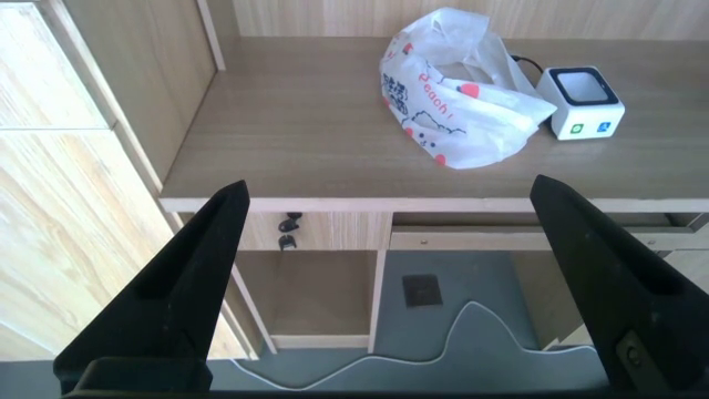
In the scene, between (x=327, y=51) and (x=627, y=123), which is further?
(x=327, y=51)

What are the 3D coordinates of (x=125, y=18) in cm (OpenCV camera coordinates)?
(-24.4, -20.2, 38.4)

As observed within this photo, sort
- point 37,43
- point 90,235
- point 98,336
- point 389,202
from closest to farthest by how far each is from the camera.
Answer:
point 98,336, point 37,43, point 389,202, point 90,235

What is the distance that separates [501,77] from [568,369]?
2.660ft

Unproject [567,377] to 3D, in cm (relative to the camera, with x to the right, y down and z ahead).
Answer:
(55.5, 44.3, 94.9)

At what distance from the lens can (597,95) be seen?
0.526m

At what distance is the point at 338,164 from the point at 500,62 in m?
0.327

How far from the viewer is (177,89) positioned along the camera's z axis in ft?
1.644

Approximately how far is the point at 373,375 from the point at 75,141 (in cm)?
82.0

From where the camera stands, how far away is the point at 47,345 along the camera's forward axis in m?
0.802

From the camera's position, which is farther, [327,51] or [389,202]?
[327,51]

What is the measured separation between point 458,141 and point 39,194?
530 mm

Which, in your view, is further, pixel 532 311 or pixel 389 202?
pixel 532 311

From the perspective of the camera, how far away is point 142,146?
420 millimetres

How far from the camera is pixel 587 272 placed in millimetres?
96

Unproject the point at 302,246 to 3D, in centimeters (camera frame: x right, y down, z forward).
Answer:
(-7.8, 5.9, 54.8)

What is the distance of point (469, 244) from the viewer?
558mm

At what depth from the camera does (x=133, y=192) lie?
44.8 centimetres

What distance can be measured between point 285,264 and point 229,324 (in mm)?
274

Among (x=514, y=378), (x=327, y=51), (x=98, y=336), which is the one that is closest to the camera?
(x=98, y=336)

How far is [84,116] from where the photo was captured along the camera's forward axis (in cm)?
36.5

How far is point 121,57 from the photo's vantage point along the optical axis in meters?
0.378

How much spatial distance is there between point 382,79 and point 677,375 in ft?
1.823
